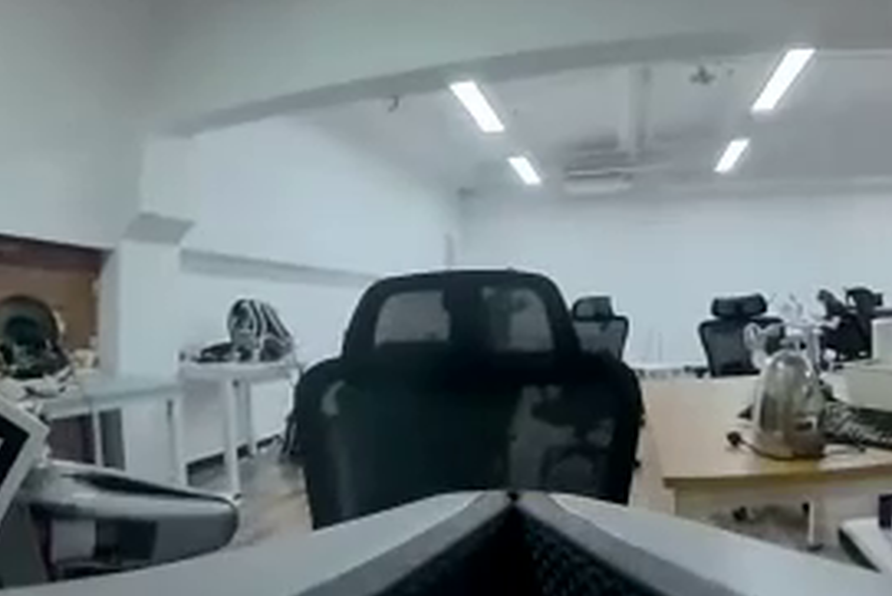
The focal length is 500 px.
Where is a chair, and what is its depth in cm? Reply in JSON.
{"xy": [469, 396], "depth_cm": 71.4}
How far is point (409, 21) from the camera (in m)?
2.178
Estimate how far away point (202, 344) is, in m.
3.074
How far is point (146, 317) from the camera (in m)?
2.470
